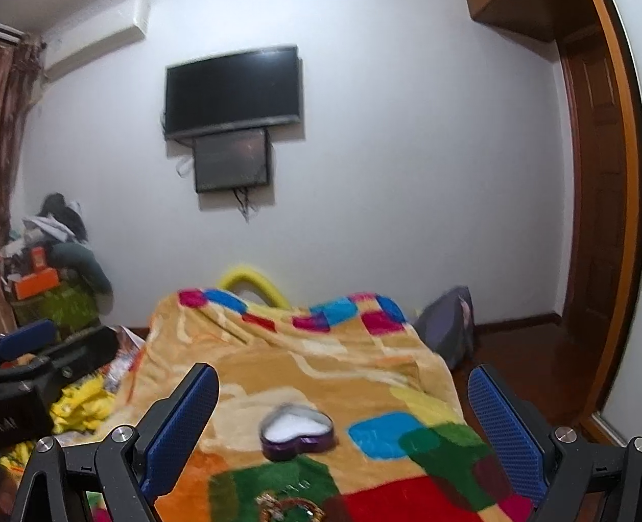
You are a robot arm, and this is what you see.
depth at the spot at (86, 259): 145.8 cm
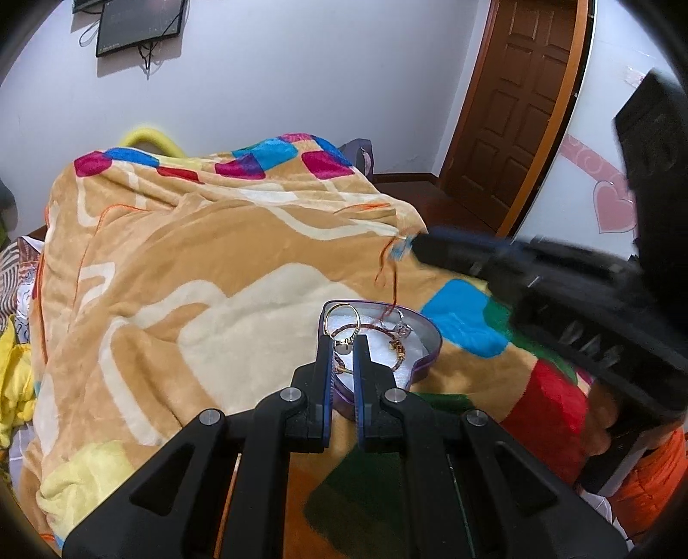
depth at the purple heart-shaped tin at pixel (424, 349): 19.3 cm
